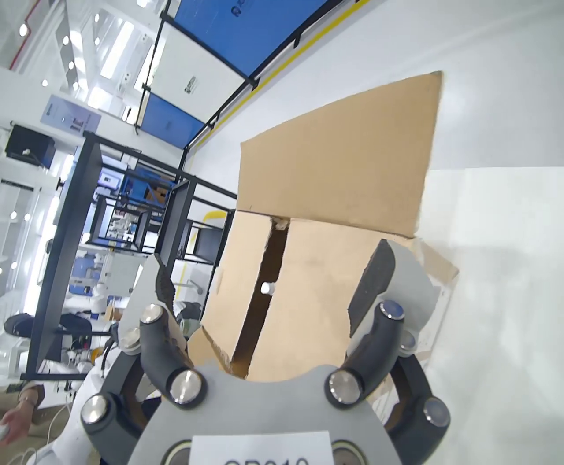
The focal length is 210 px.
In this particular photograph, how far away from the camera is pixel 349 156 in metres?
0.194

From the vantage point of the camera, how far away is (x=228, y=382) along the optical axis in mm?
60

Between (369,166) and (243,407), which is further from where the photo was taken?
(369,166)

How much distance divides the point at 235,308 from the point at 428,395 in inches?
11.50

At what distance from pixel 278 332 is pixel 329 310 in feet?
0.255

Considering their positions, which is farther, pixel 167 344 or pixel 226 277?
pixel 226 277

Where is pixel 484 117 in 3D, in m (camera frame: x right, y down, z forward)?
(0.821, -0.445, 0.762)

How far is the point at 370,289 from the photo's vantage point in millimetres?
82

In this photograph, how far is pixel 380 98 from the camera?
6.71 inches

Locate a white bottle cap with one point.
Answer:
(267, 289)

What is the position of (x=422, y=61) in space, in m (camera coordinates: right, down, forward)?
(0.759, -0.871, 1.012)

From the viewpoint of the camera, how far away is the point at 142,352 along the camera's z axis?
67mm

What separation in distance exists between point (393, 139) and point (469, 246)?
18.5 centimetres

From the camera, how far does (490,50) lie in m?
0.767

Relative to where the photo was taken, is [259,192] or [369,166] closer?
[369,166]

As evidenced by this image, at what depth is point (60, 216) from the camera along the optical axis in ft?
1.871

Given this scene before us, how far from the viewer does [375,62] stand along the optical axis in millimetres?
1272

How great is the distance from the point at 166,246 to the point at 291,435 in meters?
0.925
